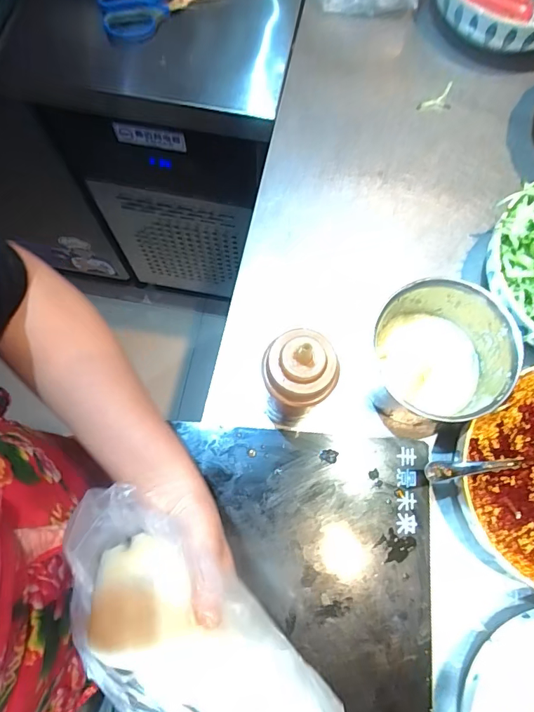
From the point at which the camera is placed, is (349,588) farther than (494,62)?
No

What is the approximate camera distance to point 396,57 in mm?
694

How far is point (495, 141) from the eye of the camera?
0.644 meters

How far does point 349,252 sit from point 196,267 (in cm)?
57.4

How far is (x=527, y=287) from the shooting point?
1.617ft

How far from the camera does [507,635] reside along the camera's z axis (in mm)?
405

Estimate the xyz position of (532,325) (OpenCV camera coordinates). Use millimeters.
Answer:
(279, -30, 483)

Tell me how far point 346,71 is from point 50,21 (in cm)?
39.8

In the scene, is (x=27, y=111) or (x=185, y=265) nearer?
(x=27, y=111)

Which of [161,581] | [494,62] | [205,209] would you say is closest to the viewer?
[161,581]

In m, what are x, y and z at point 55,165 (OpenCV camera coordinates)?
(-0.365, -0.325, 0.806)

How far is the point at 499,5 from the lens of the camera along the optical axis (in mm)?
708

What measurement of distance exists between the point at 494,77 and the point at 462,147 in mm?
137

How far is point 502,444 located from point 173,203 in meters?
0.695

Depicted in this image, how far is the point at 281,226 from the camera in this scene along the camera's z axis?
0.590 m

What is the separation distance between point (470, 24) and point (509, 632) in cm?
73.5

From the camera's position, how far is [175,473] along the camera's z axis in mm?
343

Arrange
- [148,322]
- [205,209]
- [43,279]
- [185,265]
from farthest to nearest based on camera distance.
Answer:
[148,322]
[185,265]
[205,209]
[43,279]

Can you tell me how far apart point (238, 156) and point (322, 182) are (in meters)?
0.172

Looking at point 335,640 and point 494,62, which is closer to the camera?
point 335,640

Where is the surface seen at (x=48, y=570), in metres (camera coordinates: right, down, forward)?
(-0.187, 0.185, 0.371)

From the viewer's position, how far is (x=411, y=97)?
0.650 meters

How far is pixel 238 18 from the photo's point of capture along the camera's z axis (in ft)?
2.235
